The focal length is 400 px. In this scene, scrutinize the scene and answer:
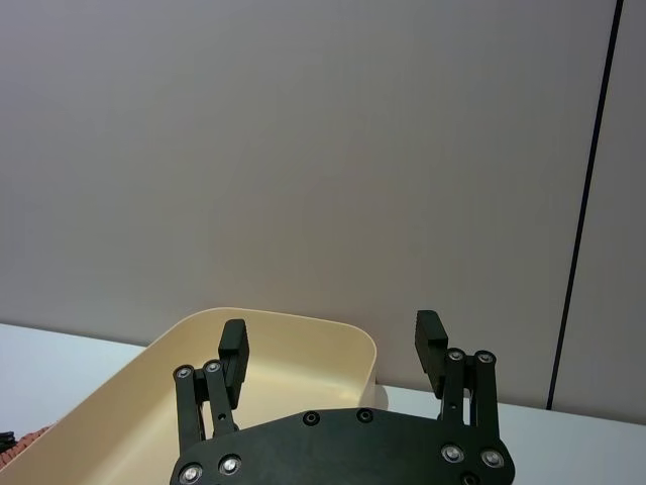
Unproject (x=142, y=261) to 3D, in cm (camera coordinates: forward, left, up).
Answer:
(49.8, 22.4, -2.3)

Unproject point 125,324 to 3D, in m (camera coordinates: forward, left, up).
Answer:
(0.566, 0.280, -0.117)

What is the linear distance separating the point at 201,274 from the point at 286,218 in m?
0.14

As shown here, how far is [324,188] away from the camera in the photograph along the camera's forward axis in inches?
14.80

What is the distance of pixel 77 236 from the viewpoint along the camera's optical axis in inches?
20.24

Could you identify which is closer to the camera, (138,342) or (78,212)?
(78,212)

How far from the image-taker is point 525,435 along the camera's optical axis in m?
0.38

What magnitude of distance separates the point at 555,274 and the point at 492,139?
13.2 centimetres

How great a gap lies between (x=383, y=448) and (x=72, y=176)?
0.50 metres

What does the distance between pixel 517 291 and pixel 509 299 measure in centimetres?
1.1

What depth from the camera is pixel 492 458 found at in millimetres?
101

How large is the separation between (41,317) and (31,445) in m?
0.37

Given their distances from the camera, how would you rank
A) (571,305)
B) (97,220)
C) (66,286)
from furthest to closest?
1. (66,286)
2. (97,220)
3. (571,305)

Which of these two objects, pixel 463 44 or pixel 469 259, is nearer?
pixel 463 44

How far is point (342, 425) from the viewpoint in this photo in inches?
4.45

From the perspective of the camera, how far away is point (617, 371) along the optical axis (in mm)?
366

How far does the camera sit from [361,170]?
0.36m

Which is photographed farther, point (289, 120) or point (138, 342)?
point (138, 342)

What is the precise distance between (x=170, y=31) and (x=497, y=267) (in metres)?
0.36

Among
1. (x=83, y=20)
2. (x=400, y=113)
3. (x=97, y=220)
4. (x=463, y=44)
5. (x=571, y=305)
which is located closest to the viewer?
(x=463, y=44)

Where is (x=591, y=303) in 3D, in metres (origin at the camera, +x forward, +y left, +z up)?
(0.345, -0.237, -0.053)

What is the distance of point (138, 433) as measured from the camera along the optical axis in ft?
1.35

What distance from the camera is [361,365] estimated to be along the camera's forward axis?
427mm
